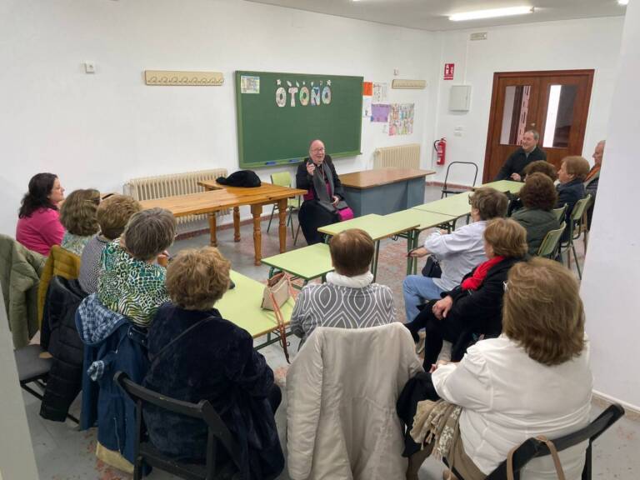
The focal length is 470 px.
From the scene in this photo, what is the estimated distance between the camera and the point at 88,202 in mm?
2418

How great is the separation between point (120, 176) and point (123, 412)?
3520 mm

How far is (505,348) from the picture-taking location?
4.42ft

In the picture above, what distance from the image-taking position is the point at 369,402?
173 centimetres

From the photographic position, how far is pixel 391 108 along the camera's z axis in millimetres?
7945

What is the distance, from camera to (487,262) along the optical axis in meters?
2.35

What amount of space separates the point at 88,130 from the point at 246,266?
2019 mm

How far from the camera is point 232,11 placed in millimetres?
5414

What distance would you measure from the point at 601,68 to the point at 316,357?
290 inches

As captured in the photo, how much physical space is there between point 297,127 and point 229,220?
1569 mm

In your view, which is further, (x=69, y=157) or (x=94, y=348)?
(x=69, y=157)

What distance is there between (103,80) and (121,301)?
3.51 metres

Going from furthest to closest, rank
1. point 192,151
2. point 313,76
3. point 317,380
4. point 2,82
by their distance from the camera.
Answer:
point 313,76, point 192,151, point 2,82, point 317,380

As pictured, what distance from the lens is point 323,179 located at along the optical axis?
503 cm

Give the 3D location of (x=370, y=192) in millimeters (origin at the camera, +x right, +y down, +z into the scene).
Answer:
(600, -571, 5613)

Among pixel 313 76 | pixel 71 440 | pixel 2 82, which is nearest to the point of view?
pixel 71 440

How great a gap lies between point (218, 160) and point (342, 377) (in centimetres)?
449

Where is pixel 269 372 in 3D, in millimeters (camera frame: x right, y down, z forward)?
(-186, 491, 1741)

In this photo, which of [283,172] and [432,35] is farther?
[432,35]

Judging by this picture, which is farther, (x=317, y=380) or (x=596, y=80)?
(x=596, y=80)

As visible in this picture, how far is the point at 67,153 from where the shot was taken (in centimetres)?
449

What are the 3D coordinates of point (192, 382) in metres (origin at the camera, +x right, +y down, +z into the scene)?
(-0.42, 0.46, 1.54)

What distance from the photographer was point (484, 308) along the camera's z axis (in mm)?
2303
